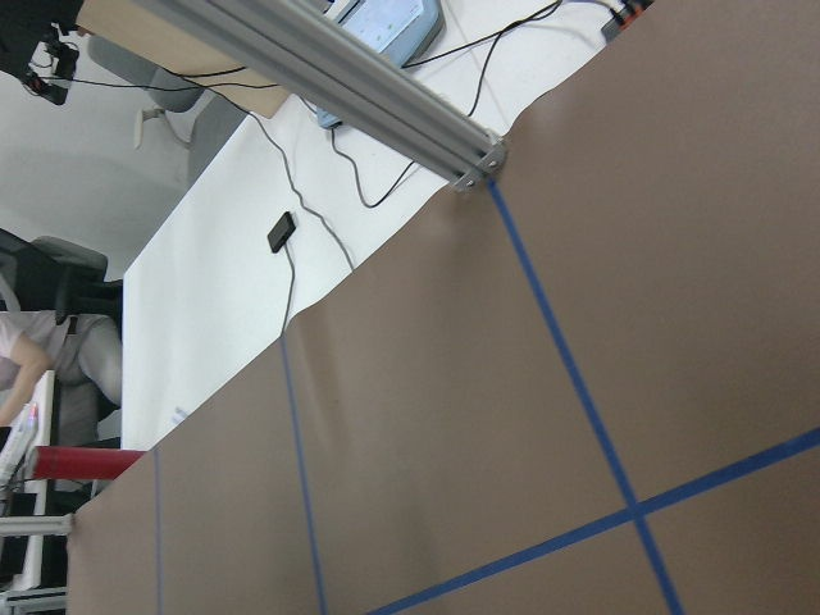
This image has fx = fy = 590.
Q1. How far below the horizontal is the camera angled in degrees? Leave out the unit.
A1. 44

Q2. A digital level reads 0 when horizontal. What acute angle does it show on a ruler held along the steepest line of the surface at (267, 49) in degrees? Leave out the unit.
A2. 90

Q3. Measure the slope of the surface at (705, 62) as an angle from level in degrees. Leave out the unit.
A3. 0

